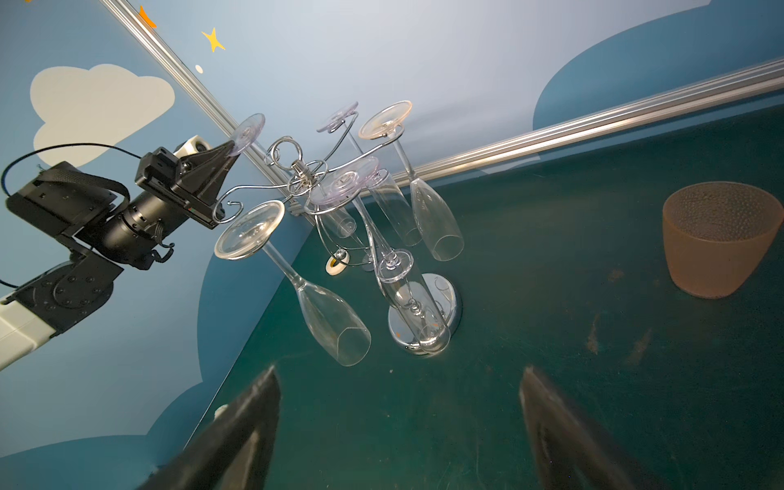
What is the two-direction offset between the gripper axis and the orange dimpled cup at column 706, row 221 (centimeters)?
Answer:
Right by 34.3 cm, down by 4.6 cm.
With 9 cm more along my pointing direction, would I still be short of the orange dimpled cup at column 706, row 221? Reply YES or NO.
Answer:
YES.
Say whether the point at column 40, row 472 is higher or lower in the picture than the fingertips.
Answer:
Lower.
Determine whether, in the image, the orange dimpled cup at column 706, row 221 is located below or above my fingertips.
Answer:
Above.
